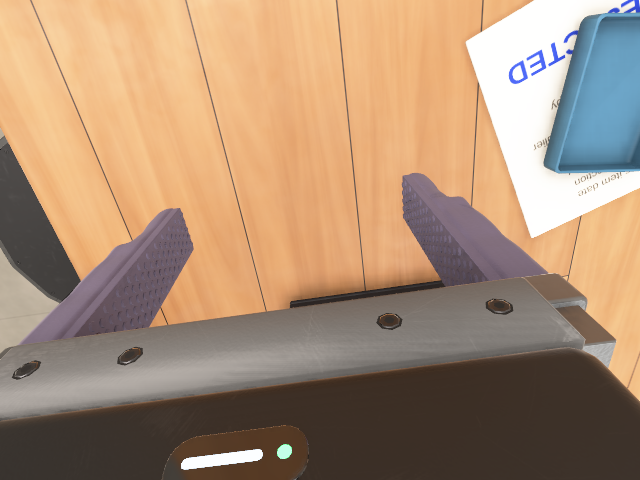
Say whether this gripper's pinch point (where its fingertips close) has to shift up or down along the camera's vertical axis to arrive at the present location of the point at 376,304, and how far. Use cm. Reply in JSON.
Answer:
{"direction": "down", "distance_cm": 2.7}

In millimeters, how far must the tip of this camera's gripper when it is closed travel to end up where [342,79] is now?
191

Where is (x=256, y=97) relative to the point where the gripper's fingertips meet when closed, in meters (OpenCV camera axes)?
(-0.044, -0.114, 0.141)

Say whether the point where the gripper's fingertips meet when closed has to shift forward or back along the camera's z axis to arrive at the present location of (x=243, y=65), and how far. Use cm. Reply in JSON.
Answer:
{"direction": "forward", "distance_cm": 12.9}

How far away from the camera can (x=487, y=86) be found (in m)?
0.327

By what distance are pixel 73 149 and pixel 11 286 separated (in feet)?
4.151

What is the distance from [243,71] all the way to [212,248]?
7.11 inches

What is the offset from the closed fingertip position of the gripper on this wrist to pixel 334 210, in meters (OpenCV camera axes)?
(0.028, -0.017, 0.193)

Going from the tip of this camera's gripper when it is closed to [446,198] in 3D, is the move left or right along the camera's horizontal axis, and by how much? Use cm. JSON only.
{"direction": "right", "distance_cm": 6.3}

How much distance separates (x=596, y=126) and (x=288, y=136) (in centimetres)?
29.2

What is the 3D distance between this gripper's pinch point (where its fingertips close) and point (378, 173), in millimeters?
198

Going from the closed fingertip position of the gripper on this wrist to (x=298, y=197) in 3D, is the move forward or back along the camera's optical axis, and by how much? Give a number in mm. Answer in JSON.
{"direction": "forward", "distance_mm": 185}

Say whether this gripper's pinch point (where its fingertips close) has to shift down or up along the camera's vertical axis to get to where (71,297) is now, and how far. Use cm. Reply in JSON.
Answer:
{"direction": "down", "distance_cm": 3.2}

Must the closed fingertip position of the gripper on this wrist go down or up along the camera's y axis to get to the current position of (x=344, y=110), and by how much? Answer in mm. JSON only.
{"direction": "up", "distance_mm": 106}

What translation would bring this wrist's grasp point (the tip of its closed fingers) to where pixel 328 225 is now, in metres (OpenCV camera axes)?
(0.022, -0.002, 0.201)

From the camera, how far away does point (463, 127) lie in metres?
0.345

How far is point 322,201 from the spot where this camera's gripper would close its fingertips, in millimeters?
191

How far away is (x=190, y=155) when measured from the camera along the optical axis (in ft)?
1.137

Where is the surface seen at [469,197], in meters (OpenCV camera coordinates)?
(0.156, -0.044, 0.378)

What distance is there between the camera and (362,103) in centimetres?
33.2
